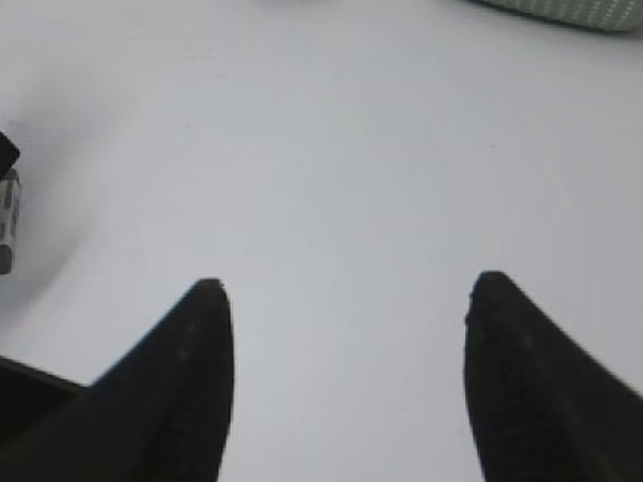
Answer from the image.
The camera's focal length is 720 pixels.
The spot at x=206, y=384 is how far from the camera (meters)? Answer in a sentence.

The spot at x=206, y=384 appears at a camera distance of 0.103 m.

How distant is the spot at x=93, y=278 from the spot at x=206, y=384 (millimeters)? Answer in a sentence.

In the real scene, the spot at x=206, y=384 and the spot at x=93, y=278 are separated by 302 mm, point to point.

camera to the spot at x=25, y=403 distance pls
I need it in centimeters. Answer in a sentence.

The spot at x=25, y=403 lies at roughly 35.8 cm from the camera.

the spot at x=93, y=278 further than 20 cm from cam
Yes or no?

yes

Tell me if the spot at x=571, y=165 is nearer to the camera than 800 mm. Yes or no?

yes

